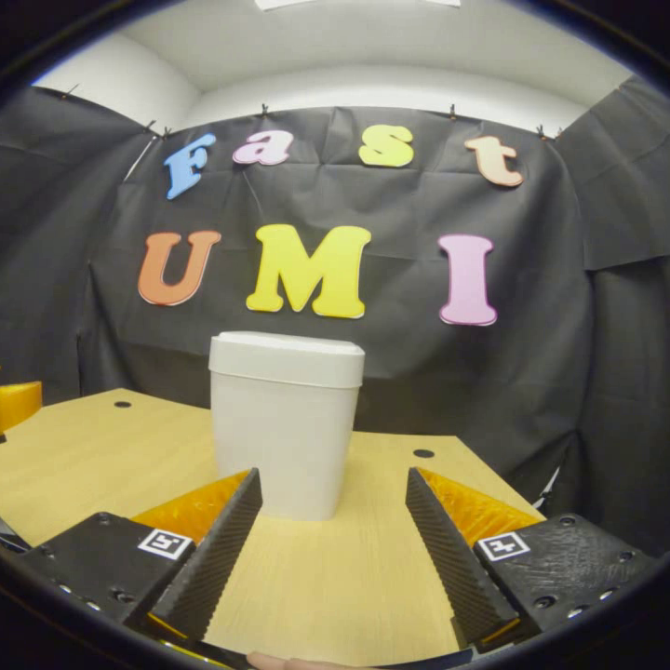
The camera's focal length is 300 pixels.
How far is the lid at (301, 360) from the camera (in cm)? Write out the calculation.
True size ≈ 19.0 cm
Endpoints: (211, 350), (363, 367)
Size in pixels = sqrt((363 - 211)^2 + (367 - 350)^2) = 153 px
Distance = focal length * true size / size in pixels = 300 * 19.0 / 153 = 37.3 cm
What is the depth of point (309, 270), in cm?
83.3
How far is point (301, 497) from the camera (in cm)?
36.7
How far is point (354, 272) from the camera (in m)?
0.82
